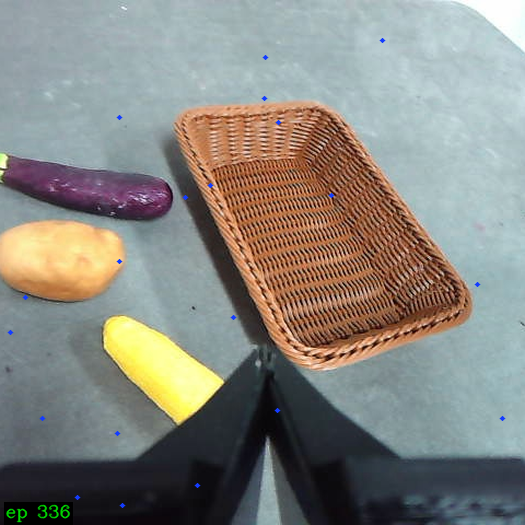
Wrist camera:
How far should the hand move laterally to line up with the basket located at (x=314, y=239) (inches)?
1.9 inches right, approximately.
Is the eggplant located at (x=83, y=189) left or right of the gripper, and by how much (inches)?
My estimate is 6.3 inches left.
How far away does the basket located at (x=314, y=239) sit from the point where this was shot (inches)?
Roughly 20.1 inches.
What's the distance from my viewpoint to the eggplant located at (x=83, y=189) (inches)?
The depth is 17.2 inches.
